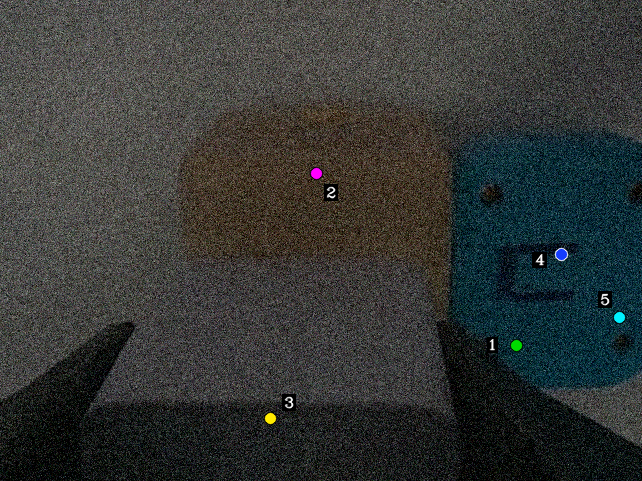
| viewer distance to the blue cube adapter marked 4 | 188 millimetres |
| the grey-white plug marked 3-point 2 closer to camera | the grey-white plug marked 3 |
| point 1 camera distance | 195 millimetres |
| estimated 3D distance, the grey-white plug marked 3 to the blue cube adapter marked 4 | 108 millimetres |
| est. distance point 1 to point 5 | 26 millimetres |
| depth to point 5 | 192 millimetres |
